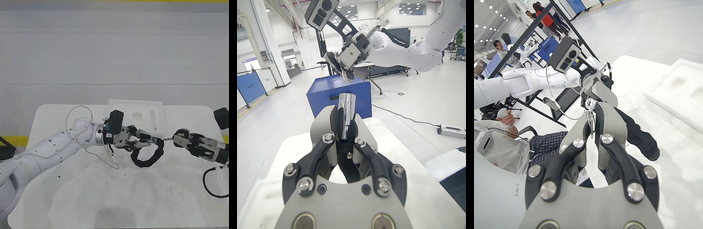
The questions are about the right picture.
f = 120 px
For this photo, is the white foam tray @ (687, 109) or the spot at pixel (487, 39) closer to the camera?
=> That would be the white foam tray @ (687, 109).
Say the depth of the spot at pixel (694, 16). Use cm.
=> It's about 118.5 cm away.
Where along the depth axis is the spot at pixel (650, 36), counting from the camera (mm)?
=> Its depth is about 1500 mm.
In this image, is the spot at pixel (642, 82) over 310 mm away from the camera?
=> Yes
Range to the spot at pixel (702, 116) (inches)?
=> Approximately 12.0 in.
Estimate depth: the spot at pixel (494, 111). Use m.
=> Around 3.055 m.
